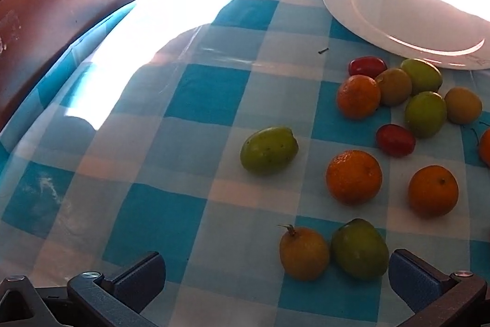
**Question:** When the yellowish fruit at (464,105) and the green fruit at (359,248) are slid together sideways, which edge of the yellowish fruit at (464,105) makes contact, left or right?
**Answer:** left

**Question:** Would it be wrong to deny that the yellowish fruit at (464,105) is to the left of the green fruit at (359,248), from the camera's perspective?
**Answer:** no

